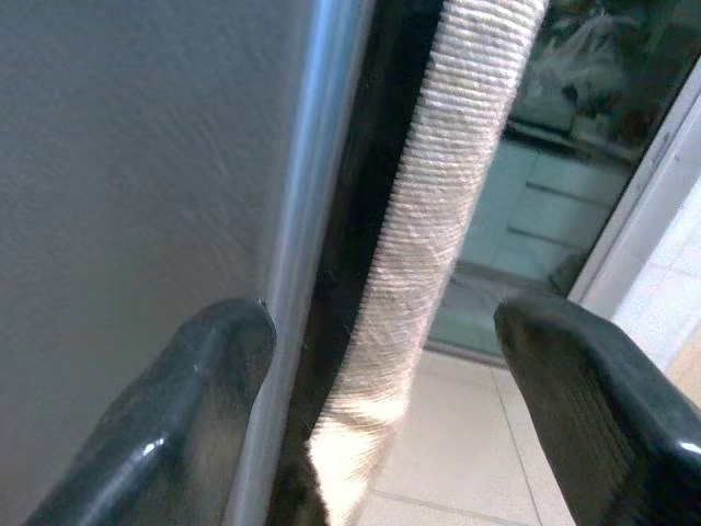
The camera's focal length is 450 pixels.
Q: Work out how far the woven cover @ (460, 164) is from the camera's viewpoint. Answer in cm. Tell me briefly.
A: In this image, the depth of the woven cover @ (460, 164) is roughly 9.4 centimeters.
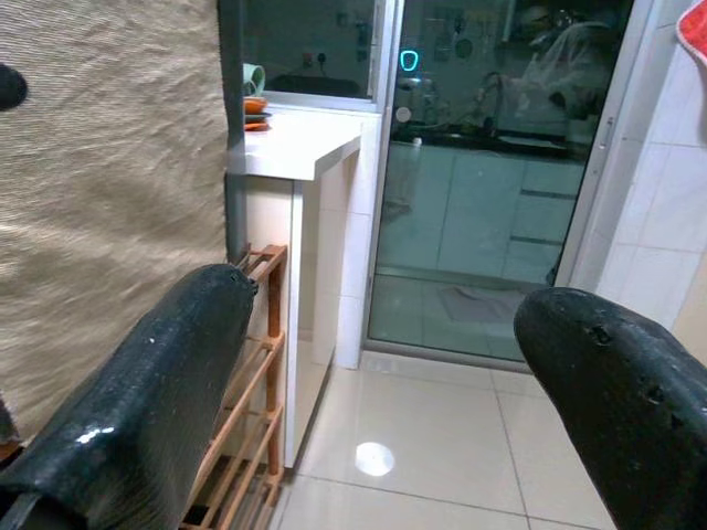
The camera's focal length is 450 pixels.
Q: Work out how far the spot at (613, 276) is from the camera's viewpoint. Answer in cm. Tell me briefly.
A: In this image, the depth of the spot at (613, 276) is roughly 111.3 centimeters.
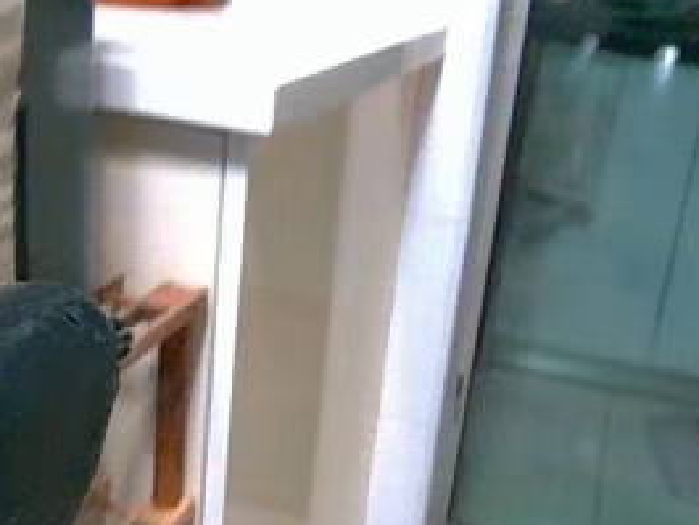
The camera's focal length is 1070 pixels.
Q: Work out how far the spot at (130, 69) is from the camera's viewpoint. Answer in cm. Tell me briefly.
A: In this image, the depth of the spot at (130, 69) is roughly 72.1 centimeters.
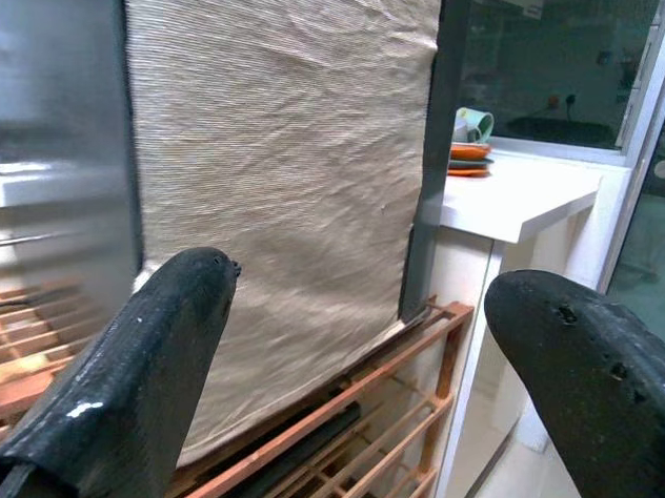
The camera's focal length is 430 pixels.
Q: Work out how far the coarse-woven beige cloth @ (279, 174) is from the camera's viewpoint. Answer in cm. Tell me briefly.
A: In this image, the depth of the coarse-woven beige cloth @ (279, 174) is roughly 31.5 centimeters.
